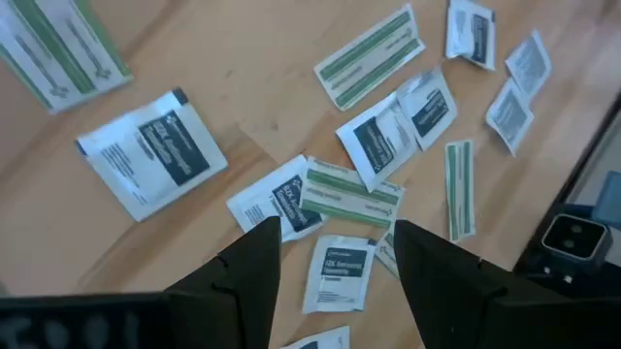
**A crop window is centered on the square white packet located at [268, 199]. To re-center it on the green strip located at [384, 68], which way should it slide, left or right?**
right

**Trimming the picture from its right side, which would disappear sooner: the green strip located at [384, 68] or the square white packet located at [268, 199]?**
the green strip

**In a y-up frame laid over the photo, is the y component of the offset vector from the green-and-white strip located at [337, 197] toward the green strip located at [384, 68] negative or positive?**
positive

